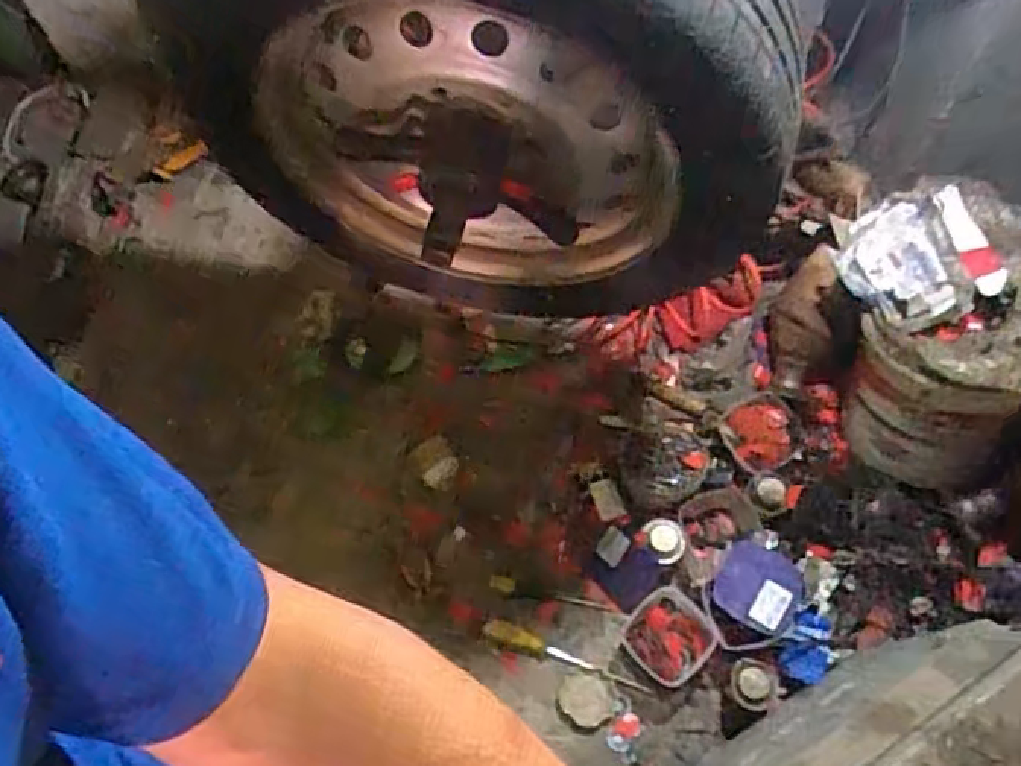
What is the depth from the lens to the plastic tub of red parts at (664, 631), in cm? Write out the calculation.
Edge pixels: (637, 606), (700, 670)
Real size across the view ≈ 13.6 cm
Apparent size = √((700 − 637)² + (670 − 606)²) = 90 px
Focal length ≈ 860 px
Depth = focal length × real size / apparent size = 860 × 13.6 / 90 = 130.0 cm
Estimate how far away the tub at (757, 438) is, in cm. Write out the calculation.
Edge pixels: (758, 393), (758, 474)
Real size across the view ≈ 13.2 cm
Apparent size = 474 − 393 = 81 px
Depth = focal length × real size / apparent size = 860 × 13.2 / 81 = 140.1 cm
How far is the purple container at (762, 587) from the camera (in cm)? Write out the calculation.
Edge pixels: (719, 563), (800, 603)
Real size across the view ≈ 13.7 cm
Apparent size = √((800 − 719)² + (603 − 563)²) = 90 px
Depth = focal length × real size / apparent size = 860 × 13.7 / 90 = 130.9 cm
